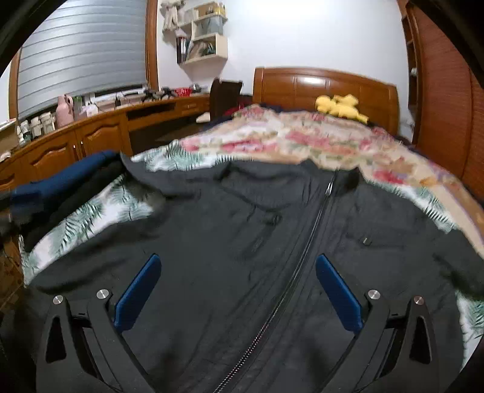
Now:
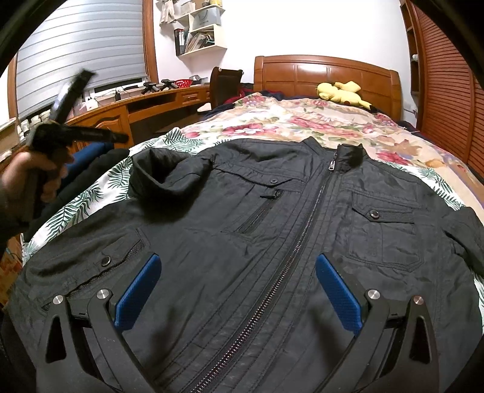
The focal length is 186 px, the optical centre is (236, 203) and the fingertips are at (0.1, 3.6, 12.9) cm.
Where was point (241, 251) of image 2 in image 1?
[245, 277]
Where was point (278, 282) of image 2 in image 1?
[277, 307]
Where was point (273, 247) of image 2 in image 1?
[273, 273]
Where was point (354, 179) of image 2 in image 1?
[350, 204]
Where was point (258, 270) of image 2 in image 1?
[261, 295]
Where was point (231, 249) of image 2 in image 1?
[235, 274]
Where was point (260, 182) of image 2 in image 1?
[260, 205]
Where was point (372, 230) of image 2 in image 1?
[364, 256]
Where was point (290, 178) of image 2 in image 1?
[289, 203]
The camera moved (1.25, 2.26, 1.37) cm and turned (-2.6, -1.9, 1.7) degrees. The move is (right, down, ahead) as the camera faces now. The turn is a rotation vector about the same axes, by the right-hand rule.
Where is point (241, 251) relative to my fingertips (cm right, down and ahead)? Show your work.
Same point in image 1: (245, 277)
Lens distortion: too large to triangulate
Depth ≈ 17.2 cm
Right of the camera ≈ 0.5 cm
Down from the camera ≈ 4.6 cm
From the fingertips = (right, down, depth) − fingertips = (0.5, 4.6, 17.2) − (0.1, 3.6, 12.9) = (0.4, 1.0, 4.3) cm
Is that point where the fingertips would close? no
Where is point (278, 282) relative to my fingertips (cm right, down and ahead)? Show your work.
Same point in image 1: (277, 307)
Lens distortion: too large to triangulate
Depth ≈ 14.1 cm
Right of the camera ≈ 3.4 cm
Down from the camera ≈ 6.6 cm
From the fingertips = (right, down, depth) − fingertips = (3.4, 6.6, 14.1) − (0.1, 3.6, 12.9) = (3.3, 3.0, 1.2) cm
Is that point where the fingertips would close? no
